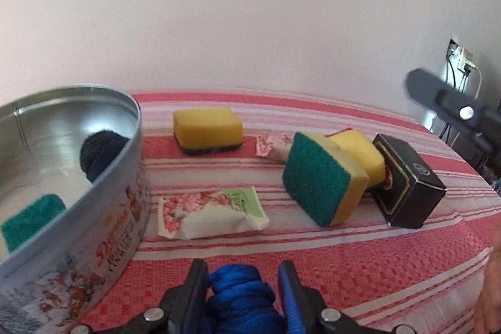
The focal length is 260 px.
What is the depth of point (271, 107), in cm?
40.4
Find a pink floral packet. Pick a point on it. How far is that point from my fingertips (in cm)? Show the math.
Where the fingertips would meet: pixel (241, 270), depth ≈ 13.1 cm
Pink floral packet: pixel (186, 216), depth ≈ 17.2 cm
Ahead = object depth − fingertip depth = 17.2 − 13.1 = 4.1 cm
Right of the fingertips ≈ -3.8 cm
Down from the fingertips ≈ -2.6 cm
Distance = √(ahead² + right² + down²) = √(4.1² + (-3.8)² + (-2.6)²) = 6.2 cm
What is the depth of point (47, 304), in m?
0.092
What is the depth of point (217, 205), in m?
0.177
